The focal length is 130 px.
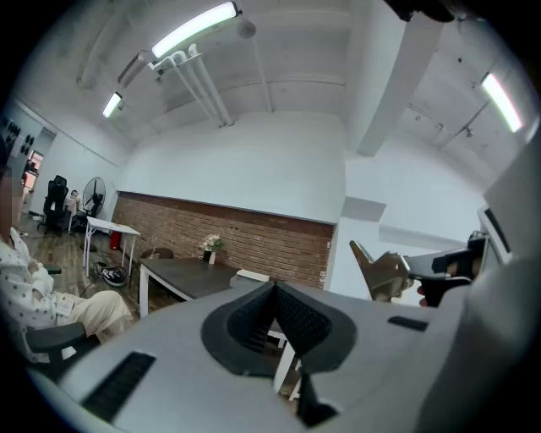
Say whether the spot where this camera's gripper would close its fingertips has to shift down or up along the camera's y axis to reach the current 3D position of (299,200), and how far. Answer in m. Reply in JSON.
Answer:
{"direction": "up", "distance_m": 0.225}

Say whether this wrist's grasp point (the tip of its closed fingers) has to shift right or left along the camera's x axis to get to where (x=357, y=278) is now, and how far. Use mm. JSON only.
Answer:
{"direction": "right", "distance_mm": 755}

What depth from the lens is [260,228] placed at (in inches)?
55.94

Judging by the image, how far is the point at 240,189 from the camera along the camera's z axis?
1.429m

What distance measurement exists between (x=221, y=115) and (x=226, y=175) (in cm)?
111.6

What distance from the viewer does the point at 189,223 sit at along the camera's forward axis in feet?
5.302

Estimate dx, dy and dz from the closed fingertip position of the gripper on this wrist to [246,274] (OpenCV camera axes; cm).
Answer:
(-22.2, 41.8, 87.1)

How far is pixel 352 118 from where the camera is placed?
3.673ft

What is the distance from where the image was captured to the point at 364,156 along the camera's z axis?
104.0cm

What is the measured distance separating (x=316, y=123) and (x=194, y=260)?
7.523 ft

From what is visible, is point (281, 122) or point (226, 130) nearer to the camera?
point (281, 122)

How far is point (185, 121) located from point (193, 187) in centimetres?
186.4

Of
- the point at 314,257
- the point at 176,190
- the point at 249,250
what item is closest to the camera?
the point at 314,257

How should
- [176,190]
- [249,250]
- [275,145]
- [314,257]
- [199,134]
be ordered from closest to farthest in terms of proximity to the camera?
[314,257], [249,250], [275,145], [176,190], [199,134]

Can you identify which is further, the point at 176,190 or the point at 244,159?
the point at 176,190

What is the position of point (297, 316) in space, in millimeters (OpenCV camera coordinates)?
(16, 66, 71)

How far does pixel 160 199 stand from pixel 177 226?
81.1 centimetres

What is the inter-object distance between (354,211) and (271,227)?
0.853 metres

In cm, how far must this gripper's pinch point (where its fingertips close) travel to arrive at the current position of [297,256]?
125.4

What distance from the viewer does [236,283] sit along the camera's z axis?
879 mm

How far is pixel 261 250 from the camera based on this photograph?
4.468 ft

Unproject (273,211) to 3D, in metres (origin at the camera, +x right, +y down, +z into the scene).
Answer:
(0.009, -0.060, 1.300)

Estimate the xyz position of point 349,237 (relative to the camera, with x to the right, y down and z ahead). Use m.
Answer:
(0.700, 0.186, 1.055)

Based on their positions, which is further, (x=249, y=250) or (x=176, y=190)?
(x=176, y=190)

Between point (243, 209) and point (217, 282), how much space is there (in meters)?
0.809

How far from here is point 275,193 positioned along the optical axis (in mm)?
1341

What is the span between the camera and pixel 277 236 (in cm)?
136.9
